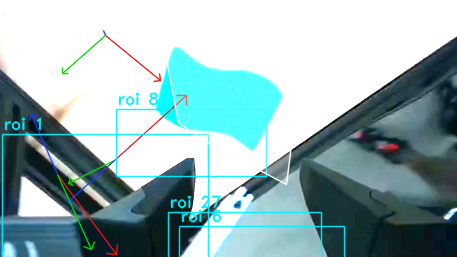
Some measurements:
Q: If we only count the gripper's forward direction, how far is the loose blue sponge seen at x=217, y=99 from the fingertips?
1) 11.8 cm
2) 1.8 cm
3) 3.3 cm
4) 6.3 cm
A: 1)
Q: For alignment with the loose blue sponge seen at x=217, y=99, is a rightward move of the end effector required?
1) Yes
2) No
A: 2)
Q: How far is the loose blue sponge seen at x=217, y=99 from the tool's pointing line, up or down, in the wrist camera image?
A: 0.8 cm up
